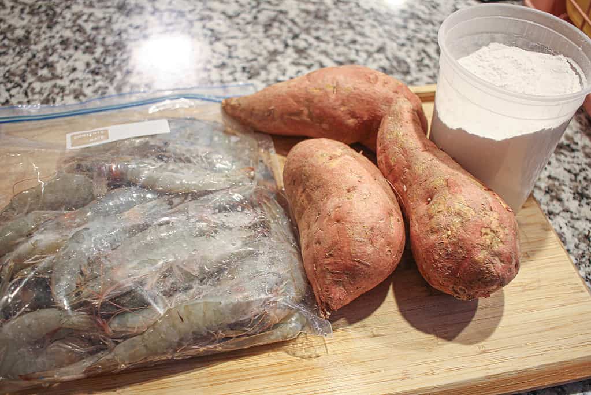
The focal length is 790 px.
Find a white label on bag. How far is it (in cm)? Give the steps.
Location: (115, 133)
Endpoints: (66, 141), (167, 124)
Span in pixels = √((167 - 66)² + (141 - 124)²) = 102 px
Physical span ≈ 8.1 cm
Distance from the camera = focal length · physical span / span in pixels = 790 · 8.1 / 102 = 62.7 cm
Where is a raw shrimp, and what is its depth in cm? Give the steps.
Location: (179, 331)
Endpoints: (84, 372), (257, 301)
Span in pixels = √((257 - 84)² + (372 - 301)²) = 187 px
Physical span ≈ 12.1 cm
Distance from the camera = focal length · physical span / span in pixels = 790 · 12.1 / 187 = 51.1 cm
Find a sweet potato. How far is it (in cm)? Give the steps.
Location: (324, 104)
Endpoints: (225, 111), (418, 99)
Span in pixels = √((418 - 225)² + (111 - 99)²) = 193 px
Physical span ≈ 15.2 cm
Distance from the camera = focal length · physical span / span in pixels = 790 · 15.2 / 193 = 62.2 cm
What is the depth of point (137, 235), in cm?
54.0
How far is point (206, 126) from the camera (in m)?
0.64
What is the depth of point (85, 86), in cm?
72.6
